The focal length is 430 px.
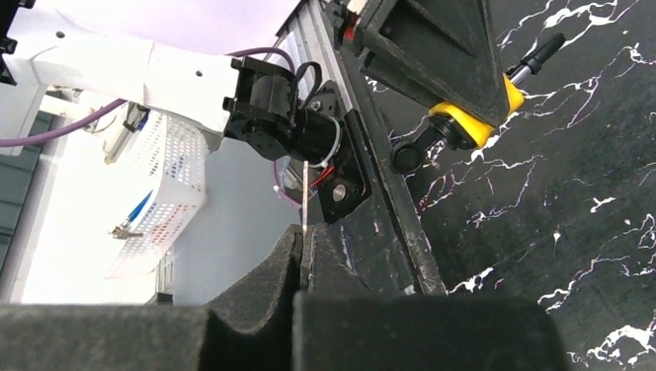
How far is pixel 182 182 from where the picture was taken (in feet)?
2.485

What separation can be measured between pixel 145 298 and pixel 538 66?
2.864ft

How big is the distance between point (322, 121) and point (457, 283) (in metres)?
0.238

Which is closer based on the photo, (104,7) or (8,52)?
(8,52)

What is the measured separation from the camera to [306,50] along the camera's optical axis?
661 millimetres

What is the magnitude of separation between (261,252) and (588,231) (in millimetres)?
409

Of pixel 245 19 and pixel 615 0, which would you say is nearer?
pixel 615 0

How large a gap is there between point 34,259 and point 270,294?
233.0 cm

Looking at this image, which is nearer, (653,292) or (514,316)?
(514,316)

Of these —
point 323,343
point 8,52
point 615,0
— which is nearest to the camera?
point 323,343

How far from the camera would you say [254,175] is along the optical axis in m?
0.672

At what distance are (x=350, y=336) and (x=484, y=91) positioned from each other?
199 millimetres

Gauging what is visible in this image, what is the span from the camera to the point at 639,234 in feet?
0.839

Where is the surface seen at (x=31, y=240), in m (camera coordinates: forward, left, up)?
(2.092, 1.464, -0.270)

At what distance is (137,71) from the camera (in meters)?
0.390

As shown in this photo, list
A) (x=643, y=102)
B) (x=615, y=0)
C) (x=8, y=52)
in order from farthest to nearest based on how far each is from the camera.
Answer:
(x=8, y=52), (x=615, y=0), (x=643, y=102)

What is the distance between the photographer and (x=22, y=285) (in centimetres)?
195.6

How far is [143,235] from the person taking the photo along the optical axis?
76.9 cm

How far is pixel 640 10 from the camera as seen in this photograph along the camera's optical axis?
11.51 inches

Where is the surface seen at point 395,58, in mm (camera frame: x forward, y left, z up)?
(197, -31, 59)

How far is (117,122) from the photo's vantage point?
1.337 metres

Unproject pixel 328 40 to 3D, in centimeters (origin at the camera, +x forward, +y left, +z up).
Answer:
(62.0, -0.1, 21.0)

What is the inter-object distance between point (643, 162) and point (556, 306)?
0.348ft
